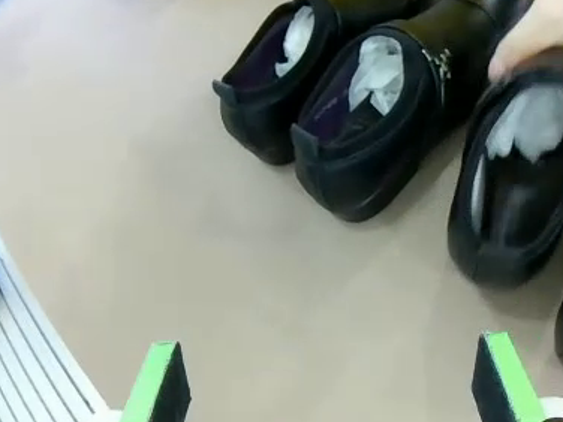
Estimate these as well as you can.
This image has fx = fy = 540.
> How far away from the viewer does point (355, 409) sit? A rough figure will do.
Roughly 37 centimetres
> Let me check the distance from point (3, 377) to point (399, 386). A rough figure will do.
Roughly 62 centimetres
> What's the distance from my viewpoint to point (399, 386)? A rough figure will do.
Roughly 36 centimetres
> Is point (222, 261) or point (59, 48) the nearer one?
Point (222, 261)
> How far from the camera would you say point (32, 84) is? A rough figure will do.
Roughly 73 centimetres
> How far is point (3, 377) from me, looking through this camera? A rough figure will do.
Roughly 71 centimetres
> Let me check the distance from point (32, 84) to point (93, 295). A rough figure will do.
Roughly 39 centimetres
